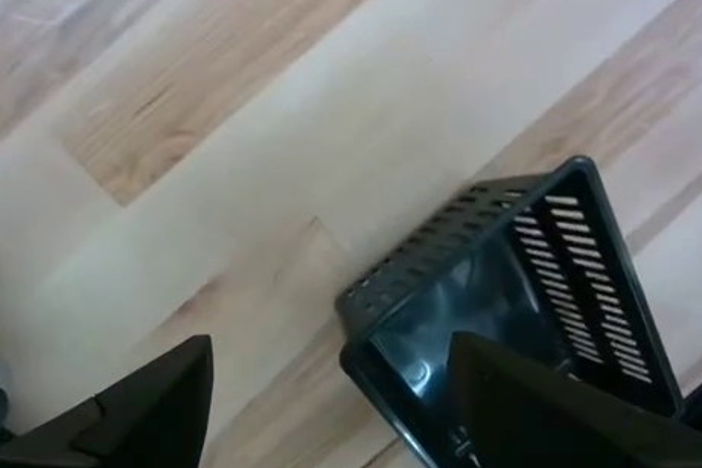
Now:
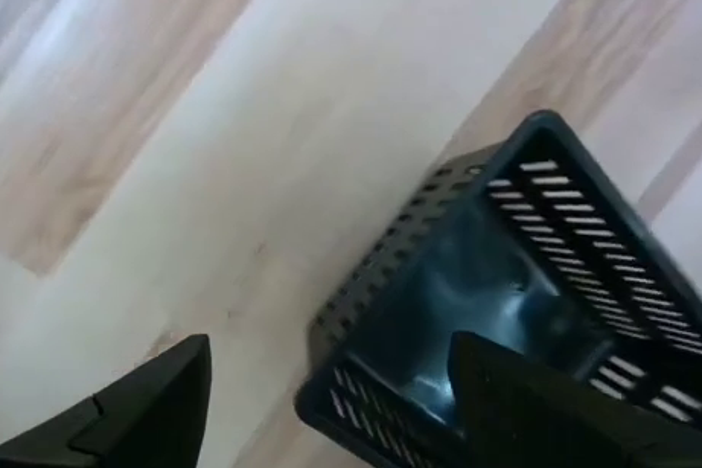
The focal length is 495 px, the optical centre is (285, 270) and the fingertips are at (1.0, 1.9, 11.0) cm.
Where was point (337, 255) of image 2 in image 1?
[375, 240]
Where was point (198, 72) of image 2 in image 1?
[298, 60]
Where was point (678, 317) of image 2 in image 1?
[633, 346]
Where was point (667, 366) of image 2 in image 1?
[614, 387]
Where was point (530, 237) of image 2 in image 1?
[531, 259]
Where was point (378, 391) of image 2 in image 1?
[384, 367]
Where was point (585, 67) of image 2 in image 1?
[599, 130]
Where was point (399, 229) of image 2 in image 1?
[435, 229]
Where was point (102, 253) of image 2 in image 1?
[179, 197]
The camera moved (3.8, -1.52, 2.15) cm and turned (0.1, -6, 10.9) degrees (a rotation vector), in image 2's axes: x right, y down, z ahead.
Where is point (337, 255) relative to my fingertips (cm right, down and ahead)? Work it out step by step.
Same point in image 1: (375, 240)
Lens distortion: small
Without the rotation = (375, 240) rotated by (-0.1, 6, -10.9) degrees = (422, 218)
Shift in x = 422 - 337 = 85 px
Pixels from centre = 422 - 285 = 137 px
Depth = (focal length * move right - pixels from centre * move ahead) / shift = (495 * 3.8 - 137 * 2.15) / 85 = (1881 - 294.55) / 85 = 1586.45 / 85 = 18.7 cm
Right of the camera = (x - centre x) * depth / focal length = (337 - 285) * 18.7 / 495 = 2.0 cm
Down from the camera = (y - centre y) * depth / focal length = (255 - 270) * 18.7 / 495 = -0.6 cm
Offset = (right, down, depth) - fingertips = (2.0, -0.6, 18.7) - (1.0, 1.9, 11.0) = (1.0, -2.5, 7.7) cm
Between the fingers? no
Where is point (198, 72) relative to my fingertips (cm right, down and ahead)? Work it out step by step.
Same point in image 1: (298, 60)
Lens distortion: small
Without the rotation = (298, 60) rotated by (-0.1, 6, -10.9) degrees = (310, 57)
Shift in x = 310 - 198 = 112 px
Pixels from centre = 310 - 285 = 25 px
Depth = (focal length * move right - pixels from centre * move ahead) / shift = (495 * 3.8 - 25 * 2.15) / 112 = (1881 - 53.75) / 112 = 1827.25 / 112 = 16.3 cm
Right of the camera = (x - centre x) * depth / focal length = (198 - 285) * 16.3 / 495 = -2.9 cm
Down from the camera = (y - centre y) * depth / focal length = (72 - 270) * 16.3 / 495 = -6.5 cm
Offset = (right, down, depth) - fingertips = (-2.9, -6.5, 16.3) - (1.0, 1.9, 11.0) = (-3.9, -8.4, 5.3) cm
Between the fingers? no
